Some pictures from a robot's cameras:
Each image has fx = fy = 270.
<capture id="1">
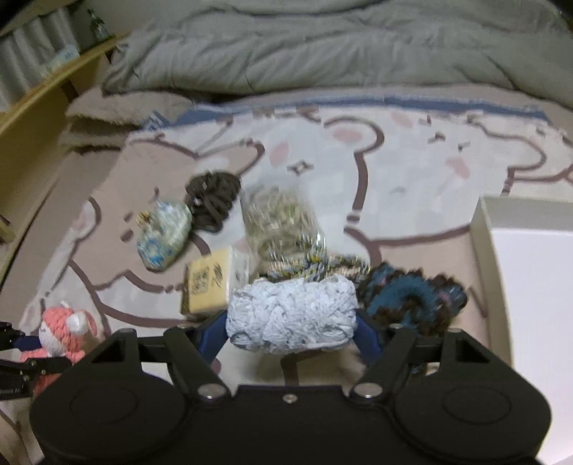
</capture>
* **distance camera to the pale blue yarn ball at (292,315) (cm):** 12
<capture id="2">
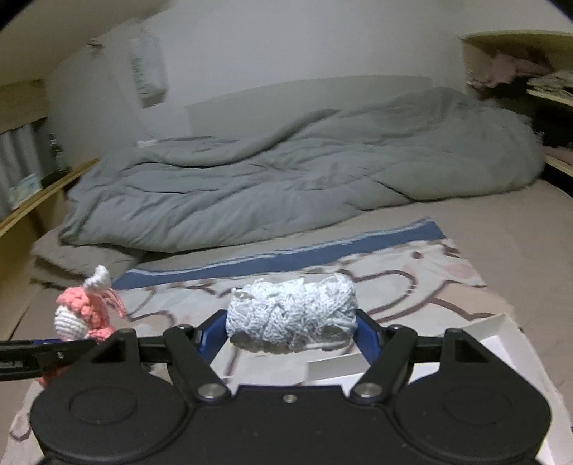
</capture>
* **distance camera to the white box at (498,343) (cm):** 31
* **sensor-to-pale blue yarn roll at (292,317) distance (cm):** 12
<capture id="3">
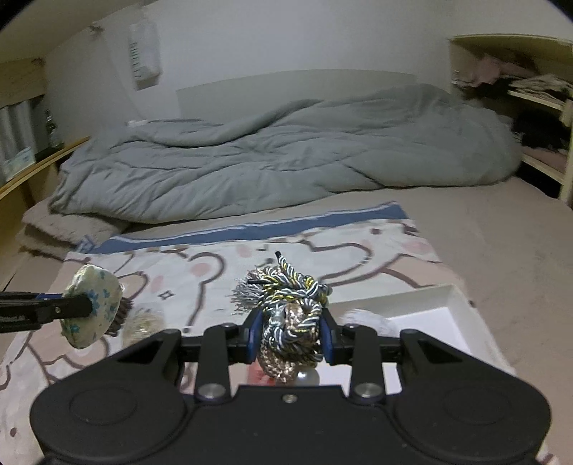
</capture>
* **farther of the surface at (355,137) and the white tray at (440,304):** surface at (355,137)
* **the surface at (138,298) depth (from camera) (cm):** 49
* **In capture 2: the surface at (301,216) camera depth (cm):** 73
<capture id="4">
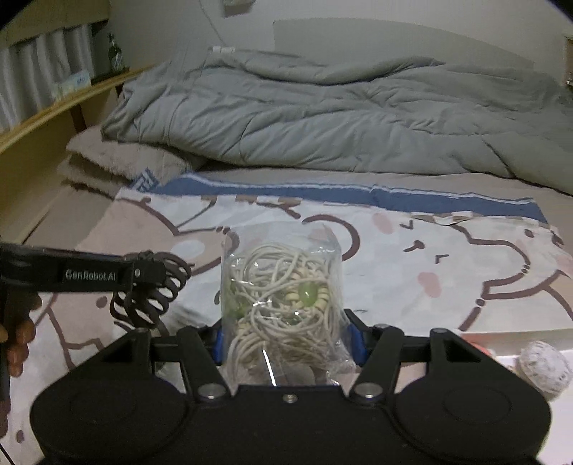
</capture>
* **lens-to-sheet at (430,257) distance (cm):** 35
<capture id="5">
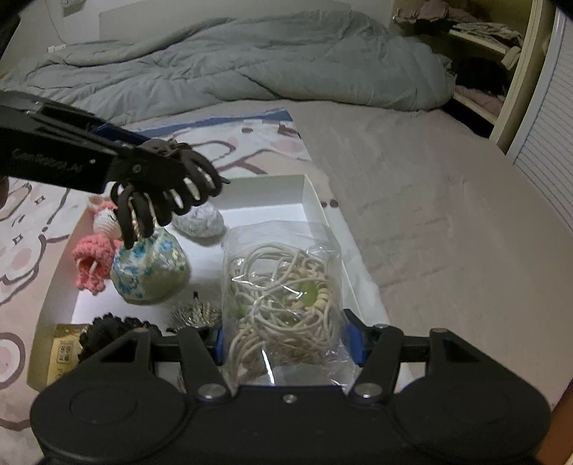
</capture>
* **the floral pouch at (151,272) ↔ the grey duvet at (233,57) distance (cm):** 70
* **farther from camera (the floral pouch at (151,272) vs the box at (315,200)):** box
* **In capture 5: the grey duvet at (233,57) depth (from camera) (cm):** 63
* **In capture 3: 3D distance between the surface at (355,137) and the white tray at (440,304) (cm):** 65
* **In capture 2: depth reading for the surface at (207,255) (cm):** 72
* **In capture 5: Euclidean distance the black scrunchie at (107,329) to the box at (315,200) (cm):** 26
